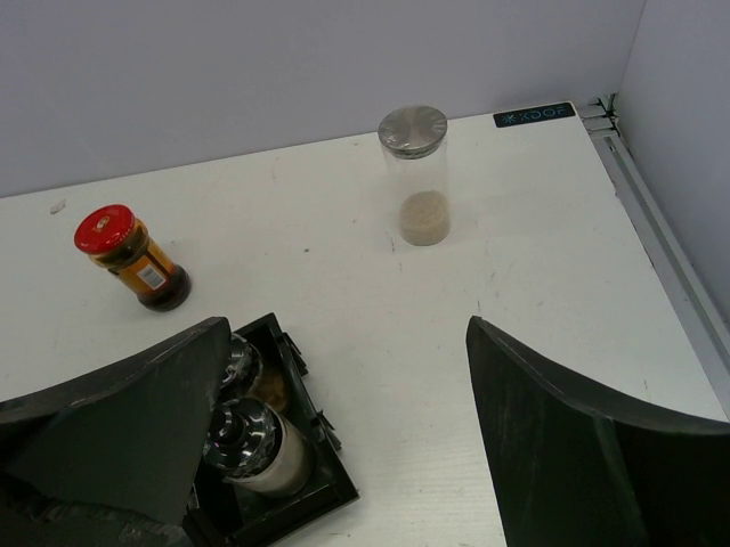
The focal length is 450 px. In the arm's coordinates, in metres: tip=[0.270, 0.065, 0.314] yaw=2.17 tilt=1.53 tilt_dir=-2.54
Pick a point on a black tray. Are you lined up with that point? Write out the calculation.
Black tray: pixel (234, 515)
Spot straight below the gripper: (429, 502)
Offset right in the picture ≈ -0.171 m
Offset up in the picture ≈ -0.009 m
Picture right, in the arm's axes = (cos(yaw), sin(yaw)) = (cos(2.17), sin(2.17)) = (-0.564, 0.826)
Picture up, in the arm's axes = (-sin(yaw), cos(yaw)) = (-0.826, -0.564)
Move = offset right × picture right + offset up × picture up = -0.171 × (-0.564, 0.826) + (-0.009) × (-0.826, -0.564) = (0.104, -0.136) m
Goal = tip + move = (0.270, 0.065) + (0.104, -0.136) = (0.374, -0.071) m
Distance to move = √(0.104² + (-0.136)²) = 0.171 m
Lined up (within 0.02 m)? 0.171 ≥ 0.02, so no
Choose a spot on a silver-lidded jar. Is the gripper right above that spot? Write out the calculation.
Silver-lidded jar: pixel (412, 133)
Spot straight below the gripper: (429, 502)
Offset right in the picture ≈ 0.023 m (as if seen from straight overhead; perspective puts the point's pixel left of the landing spot)
Offset up in the picture ≈ 0.298 m
Picture right, in the arm's axes = (cos(yaw), sin(yaw)) = (cos(2.17), sin(2.17)) = (-0.564, 0.826)
Picture up, in the arm's axes = (-sin(yaw), cos(yaw)) = (-0.826, -0.564)
Move = offset right × picture right + offset up × picture up = 0.023 × (-0.564, 0.826) + 0.298 × (-0.826, -0.564) = (-0.259, -0.149) m
Goal = tip + move = (0.270, 0.065) + (-0.259, -0.149) = (0.011, -0.084) m
Distance to move = √((-0.259)² + (-0.149)²) = 0.299 m
Lined up (within 0.02 m)? 0.299 ≥ 0.02, so no
